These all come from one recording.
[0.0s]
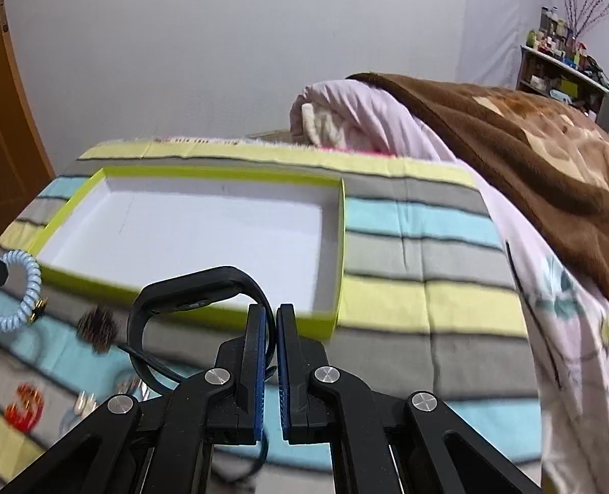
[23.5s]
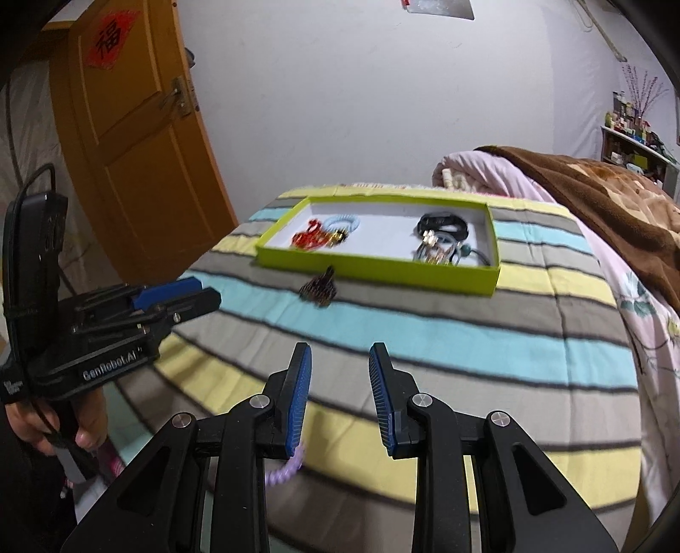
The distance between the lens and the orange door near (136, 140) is 30.2 inches.
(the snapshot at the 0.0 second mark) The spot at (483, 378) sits 7.2 inches from the camera.
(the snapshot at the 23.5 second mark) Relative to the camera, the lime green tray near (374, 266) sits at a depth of 10.0 inches.
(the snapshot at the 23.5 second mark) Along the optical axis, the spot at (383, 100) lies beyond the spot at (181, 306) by 35.0 inches.
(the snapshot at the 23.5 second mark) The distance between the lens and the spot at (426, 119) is 42.9 inches.
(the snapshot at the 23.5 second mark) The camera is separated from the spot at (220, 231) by 43.0 inches.
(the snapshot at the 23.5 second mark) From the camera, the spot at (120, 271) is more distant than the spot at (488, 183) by 30.9 inches.
